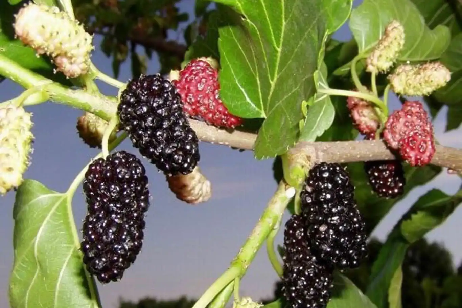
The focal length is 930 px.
the unripe white mulberry near column 55, row 37_width ... 1 cm.
deeper object, the black mulberry near column 113, row 214 vs the fruit stalk near column 359, row 96 ... The fruit stalk.
3D distance between the fruit stalk near column 359, row 96 and the unripe white mulberry near column 55, row 37 ... 8 cm.
